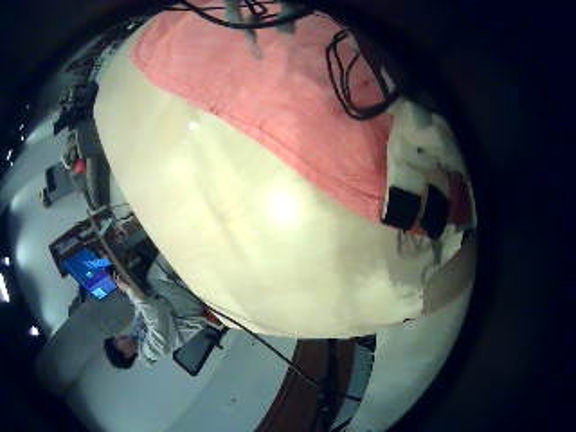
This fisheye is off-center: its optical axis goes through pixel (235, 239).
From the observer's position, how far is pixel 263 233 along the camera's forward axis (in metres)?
0.119

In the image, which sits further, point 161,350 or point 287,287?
point 161,350

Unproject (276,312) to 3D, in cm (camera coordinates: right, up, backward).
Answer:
(5.9, -10.6, -17.6)

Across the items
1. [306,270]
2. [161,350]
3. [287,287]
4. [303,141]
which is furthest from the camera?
[161,350]

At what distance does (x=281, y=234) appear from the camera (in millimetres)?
111

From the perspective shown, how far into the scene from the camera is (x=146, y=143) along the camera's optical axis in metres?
0.126

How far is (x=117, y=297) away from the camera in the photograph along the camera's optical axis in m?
1.376

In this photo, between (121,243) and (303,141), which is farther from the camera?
(121,243)

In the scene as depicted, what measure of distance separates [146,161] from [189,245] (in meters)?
0.133

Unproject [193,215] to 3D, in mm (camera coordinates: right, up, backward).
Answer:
(-49, 29, -151)

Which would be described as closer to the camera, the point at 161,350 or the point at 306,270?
the point at 306,270

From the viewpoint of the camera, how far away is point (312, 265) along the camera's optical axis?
0.111 meters

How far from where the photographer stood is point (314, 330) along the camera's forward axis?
0.160m

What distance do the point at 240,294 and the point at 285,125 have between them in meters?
0.203

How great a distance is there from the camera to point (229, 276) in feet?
0.593

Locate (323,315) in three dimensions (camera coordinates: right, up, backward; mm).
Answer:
(111, -97, -136)

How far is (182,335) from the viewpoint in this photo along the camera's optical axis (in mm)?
838

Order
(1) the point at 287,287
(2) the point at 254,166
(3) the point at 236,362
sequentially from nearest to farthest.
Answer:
(2) the point at 254,166
(1) the point at 287,287
(3) the point at 236,362

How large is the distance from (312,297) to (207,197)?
156 mm

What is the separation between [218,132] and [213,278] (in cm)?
18.8

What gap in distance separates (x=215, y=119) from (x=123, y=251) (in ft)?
3.319

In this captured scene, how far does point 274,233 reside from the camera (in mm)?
114

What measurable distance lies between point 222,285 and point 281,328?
0.419 ft
